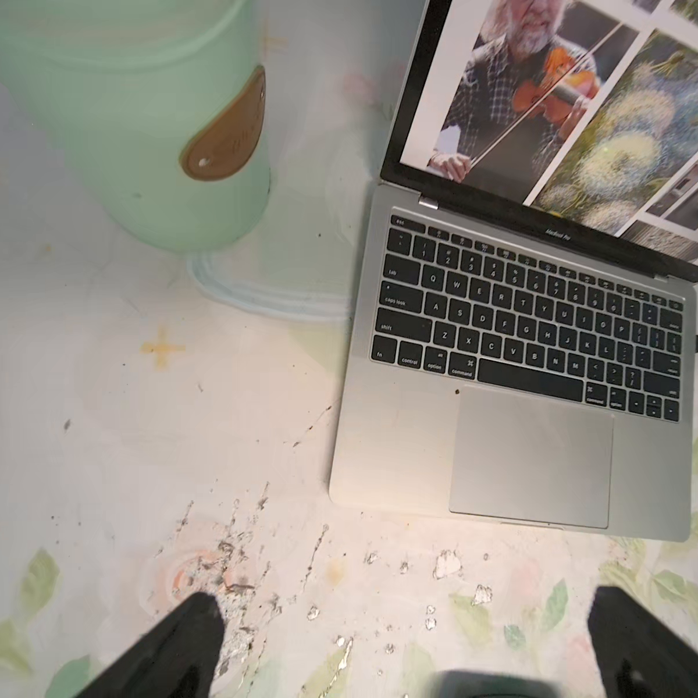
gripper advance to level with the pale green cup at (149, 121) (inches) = 4.2
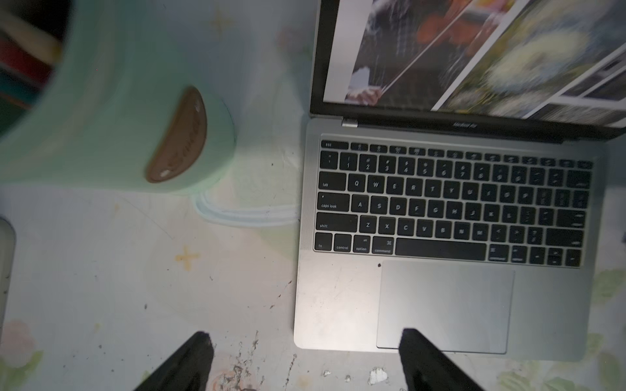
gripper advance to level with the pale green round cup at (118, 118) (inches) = 1.1
